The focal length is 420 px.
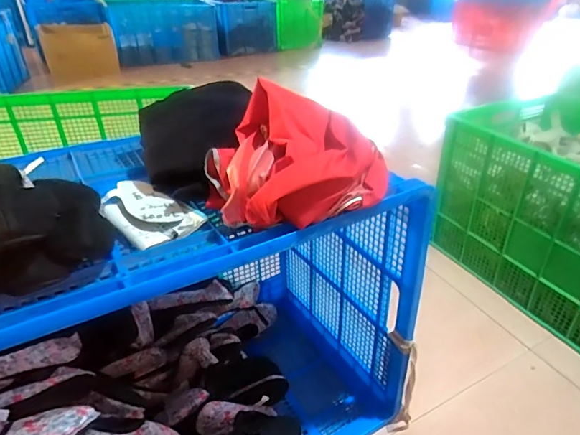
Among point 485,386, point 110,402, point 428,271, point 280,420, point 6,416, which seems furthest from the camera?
point 428,271

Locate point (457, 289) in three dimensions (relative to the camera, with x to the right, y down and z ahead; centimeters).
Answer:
(58.1, 25.0, 141.7)

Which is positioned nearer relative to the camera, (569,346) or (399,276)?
(399,276)

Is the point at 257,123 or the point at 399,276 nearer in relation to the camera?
the point at 257,123

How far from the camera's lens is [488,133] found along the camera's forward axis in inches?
53.25

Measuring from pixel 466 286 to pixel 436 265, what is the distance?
0.131m

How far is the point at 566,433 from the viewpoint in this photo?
1.008 meters

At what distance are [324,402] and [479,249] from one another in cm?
84.3

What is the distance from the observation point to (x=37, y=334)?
18.99 inches

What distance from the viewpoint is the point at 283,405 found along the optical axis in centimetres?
106.3

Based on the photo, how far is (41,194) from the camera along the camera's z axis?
54.4 centimetres

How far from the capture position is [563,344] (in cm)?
124.6

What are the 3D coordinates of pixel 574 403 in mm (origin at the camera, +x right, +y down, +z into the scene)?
(758, 496, 1063)

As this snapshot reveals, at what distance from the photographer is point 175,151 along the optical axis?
0.711 metres

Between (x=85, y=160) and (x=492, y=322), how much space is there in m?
1.241

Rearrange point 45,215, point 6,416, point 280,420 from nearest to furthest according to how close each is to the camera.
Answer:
point 45,215
point 6,416
point 280,420

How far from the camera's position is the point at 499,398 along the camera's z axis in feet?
3.618

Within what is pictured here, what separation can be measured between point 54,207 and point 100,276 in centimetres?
10.3

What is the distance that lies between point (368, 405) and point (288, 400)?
0.217 m

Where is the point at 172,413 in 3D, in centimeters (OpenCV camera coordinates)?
(-22.7, 38.2, 85.0)

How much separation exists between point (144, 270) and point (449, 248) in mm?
1389

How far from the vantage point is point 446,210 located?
1.611 m

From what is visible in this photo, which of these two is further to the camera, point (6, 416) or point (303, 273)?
point (303, 273)
